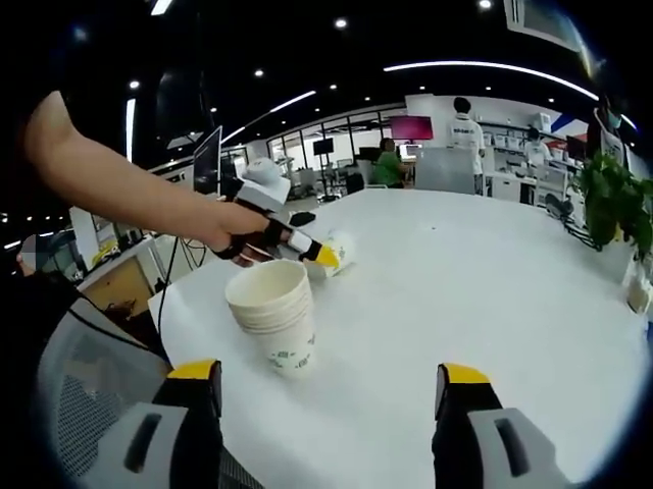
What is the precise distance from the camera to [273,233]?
0.925 ft

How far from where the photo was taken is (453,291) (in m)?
0.290

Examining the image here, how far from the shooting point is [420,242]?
457 mm

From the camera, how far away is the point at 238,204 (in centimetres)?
26.2

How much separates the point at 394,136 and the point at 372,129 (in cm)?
282.0

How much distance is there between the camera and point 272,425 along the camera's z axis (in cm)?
15.6

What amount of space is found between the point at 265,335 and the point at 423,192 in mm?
1092

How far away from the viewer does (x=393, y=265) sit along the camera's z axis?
0.390 m

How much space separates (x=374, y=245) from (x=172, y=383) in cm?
46.4

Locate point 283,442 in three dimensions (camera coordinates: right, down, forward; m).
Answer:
(-0.040, 0.161, 0.139)

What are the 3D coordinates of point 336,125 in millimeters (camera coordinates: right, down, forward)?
(231, -3628, 4875)

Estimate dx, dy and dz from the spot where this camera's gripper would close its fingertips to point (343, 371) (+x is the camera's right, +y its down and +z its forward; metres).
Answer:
(0.006, 0.061, 0.081)

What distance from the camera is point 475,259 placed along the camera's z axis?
1.174ft

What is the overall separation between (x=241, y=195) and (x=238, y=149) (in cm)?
570.9

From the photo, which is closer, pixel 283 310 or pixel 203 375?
pixel 203 375

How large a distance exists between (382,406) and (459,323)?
14.9 cm

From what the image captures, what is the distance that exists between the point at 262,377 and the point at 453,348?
0.219m

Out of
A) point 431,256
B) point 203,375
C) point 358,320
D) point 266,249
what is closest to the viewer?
point 203,375

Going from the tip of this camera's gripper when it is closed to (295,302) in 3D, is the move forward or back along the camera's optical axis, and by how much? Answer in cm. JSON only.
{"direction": "forward", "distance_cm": 3.5}

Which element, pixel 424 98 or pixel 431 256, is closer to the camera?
pixel 431 256

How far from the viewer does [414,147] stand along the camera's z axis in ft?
8.330

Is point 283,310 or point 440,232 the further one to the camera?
point 440,232

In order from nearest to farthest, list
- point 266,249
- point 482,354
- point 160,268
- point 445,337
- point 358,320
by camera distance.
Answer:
point 482,354 < point 445,337 < point 358,320 < point 266,249 < point 160,268

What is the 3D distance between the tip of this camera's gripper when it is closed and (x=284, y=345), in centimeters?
7.0

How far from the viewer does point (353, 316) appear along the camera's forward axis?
0.939 feet

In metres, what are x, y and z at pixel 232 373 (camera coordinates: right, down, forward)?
(-0.115, 0.135, 0.218)

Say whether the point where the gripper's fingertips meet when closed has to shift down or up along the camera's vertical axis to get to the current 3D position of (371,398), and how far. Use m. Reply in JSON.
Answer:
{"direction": "down", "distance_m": 0.075}
